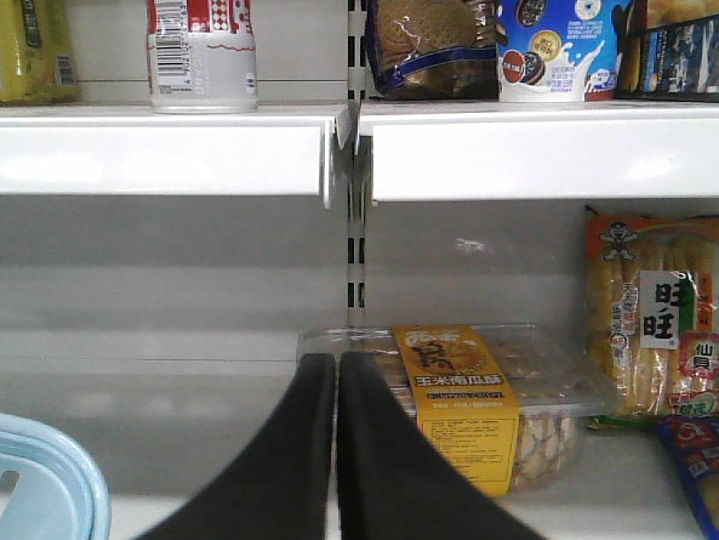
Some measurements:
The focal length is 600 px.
<question>which way to nudge the arm for the yellow label at x=467, y=401, left or right</question>
<answer>right</answer>
<question>How far forward along the approach axis does the yellow label at x=467, y=401 sit relative to the gripper's fingertips? A rough figure will do. Say it as you would aloud.</question>
<answer>ten inches</answer>
<question>How far up or down in the gripper frame must the TCP shift to be aligned with the yellow label at x=467, y=401? A rough figure will do. Say it as you would aloud.</question>
<answer>seven inches down</answer>
